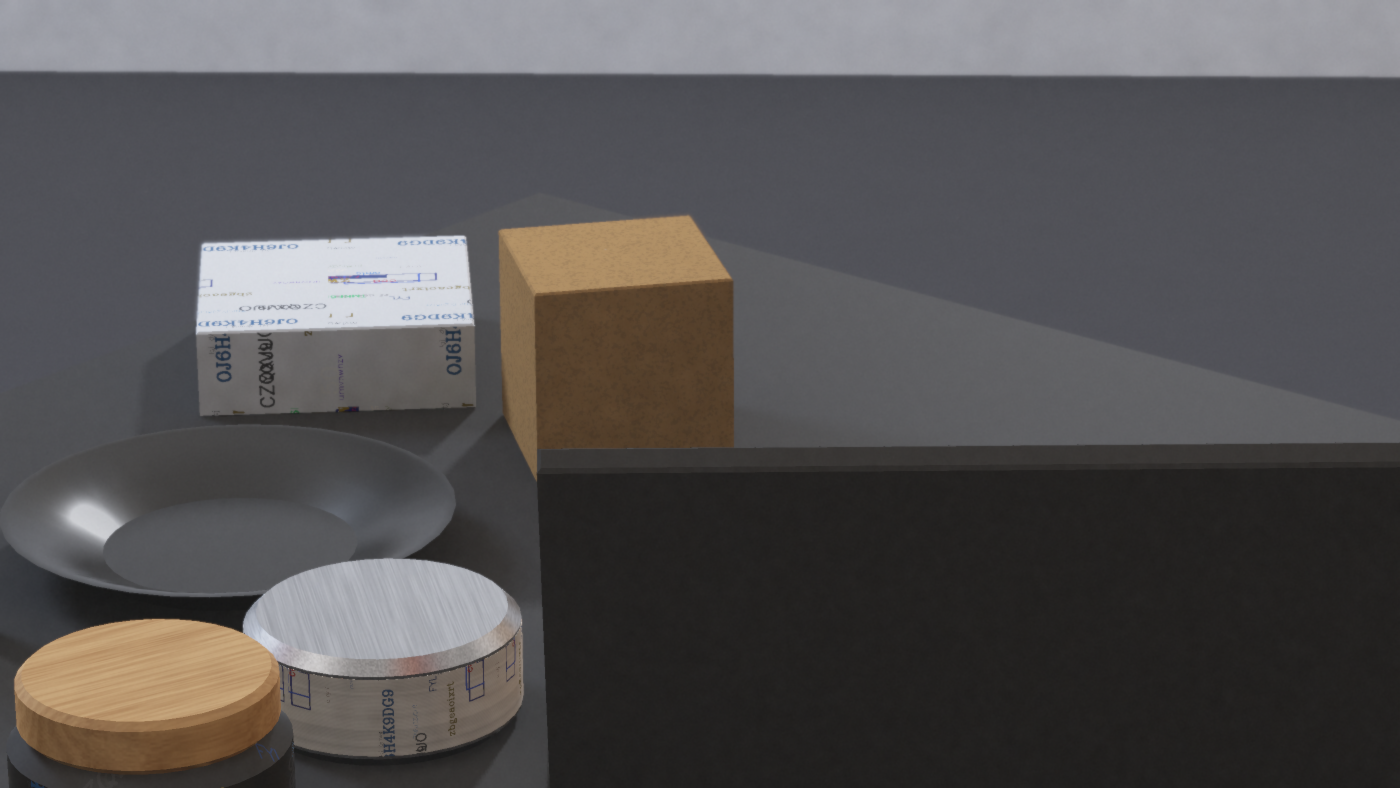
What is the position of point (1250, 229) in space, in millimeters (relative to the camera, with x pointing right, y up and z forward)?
(522, 156, 4436)

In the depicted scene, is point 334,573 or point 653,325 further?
point 653,325

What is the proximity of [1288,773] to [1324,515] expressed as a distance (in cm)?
11.1

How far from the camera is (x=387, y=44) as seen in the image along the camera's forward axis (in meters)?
4.912

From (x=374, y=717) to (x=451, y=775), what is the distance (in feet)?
0.095

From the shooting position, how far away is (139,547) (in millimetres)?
1555

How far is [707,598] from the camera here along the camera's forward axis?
1.195 m

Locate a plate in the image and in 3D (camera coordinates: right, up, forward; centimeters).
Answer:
(224, 511), at (-16.1, -4.0, 158.4)

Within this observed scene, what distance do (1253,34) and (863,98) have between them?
0.417 meters

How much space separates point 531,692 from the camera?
1.456 metres

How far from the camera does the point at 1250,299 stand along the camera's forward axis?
425.3 centimetres

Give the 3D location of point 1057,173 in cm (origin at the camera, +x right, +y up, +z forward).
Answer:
(35.1, 21.7, 459.7)

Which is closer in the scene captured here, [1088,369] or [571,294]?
[571,294]

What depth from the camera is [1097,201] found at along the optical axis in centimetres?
451.5

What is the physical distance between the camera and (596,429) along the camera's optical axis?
1613mm

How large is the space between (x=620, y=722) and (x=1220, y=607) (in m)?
0.162

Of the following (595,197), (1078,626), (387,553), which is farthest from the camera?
(595,197)

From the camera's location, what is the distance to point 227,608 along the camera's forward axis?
1514 millimetres
